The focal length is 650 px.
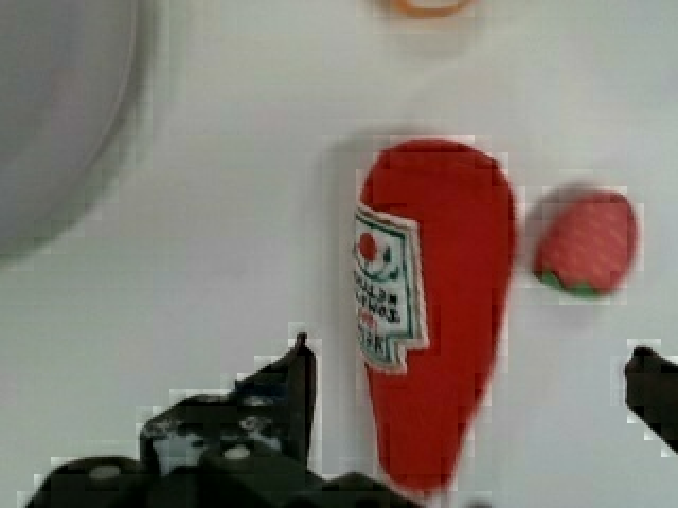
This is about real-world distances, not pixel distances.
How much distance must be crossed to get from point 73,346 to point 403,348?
5.84 inches

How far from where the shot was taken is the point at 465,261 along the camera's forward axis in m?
0.251

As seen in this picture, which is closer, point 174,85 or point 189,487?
point 189,487

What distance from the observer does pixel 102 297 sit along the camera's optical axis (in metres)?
0.291

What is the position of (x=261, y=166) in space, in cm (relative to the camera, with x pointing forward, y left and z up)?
(29.4, 3.5, 4.0)

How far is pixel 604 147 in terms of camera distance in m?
0.286

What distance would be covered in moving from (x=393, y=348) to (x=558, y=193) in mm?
103

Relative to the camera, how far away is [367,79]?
29.3cm

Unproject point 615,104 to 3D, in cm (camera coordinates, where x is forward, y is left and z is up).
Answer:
(28.8, -12.2, 6.6)

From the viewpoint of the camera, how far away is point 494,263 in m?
0.256

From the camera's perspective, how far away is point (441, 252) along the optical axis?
248 millimetres

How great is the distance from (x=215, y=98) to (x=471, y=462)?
0.642ft

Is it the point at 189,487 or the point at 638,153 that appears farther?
the point at 638,153

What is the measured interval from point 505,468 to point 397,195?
0.417ft

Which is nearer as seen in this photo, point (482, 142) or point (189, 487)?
point (189, 487)

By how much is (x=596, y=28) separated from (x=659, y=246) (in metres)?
0.101

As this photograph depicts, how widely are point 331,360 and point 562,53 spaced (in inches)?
6.73

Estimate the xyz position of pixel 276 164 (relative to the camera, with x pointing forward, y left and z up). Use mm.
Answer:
(294, 28, 41)

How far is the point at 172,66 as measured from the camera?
29.1 cm

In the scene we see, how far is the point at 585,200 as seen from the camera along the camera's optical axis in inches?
11.03

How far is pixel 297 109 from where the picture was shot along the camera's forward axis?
0.294m
